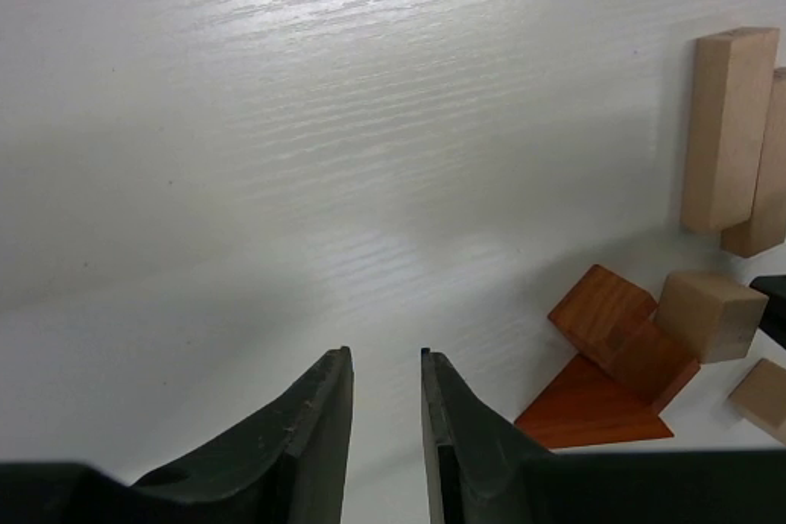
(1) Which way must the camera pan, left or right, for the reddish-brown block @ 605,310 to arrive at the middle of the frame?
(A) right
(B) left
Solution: A
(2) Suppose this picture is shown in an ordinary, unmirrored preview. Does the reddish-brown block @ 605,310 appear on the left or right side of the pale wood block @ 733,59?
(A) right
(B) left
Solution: B
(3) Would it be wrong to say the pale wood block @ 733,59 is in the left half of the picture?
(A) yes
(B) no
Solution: A
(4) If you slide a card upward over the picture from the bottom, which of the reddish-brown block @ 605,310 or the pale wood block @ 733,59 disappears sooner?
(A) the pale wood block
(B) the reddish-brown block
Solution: B
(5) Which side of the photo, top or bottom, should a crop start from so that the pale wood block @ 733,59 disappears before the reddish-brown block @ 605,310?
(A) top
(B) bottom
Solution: A
